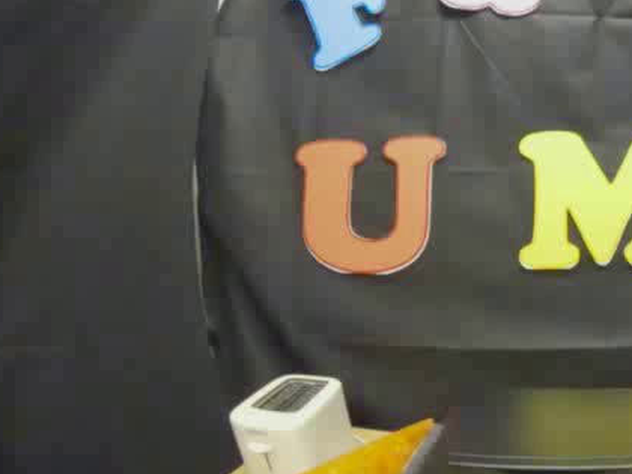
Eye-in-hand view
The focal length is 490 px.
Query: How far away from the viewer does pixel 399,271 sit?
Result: About 96.9cm.
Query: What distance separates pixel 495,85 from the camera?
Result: 94.1cm, roughly.
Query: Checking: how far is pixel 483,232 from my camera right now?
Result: 90.9cm.
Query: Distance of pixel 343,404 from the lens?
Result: The depth is 77.9cm.
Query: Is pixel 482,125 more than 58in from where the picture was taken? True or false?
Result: False.
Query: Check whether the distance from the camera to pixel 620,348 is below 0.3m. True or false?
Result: False.
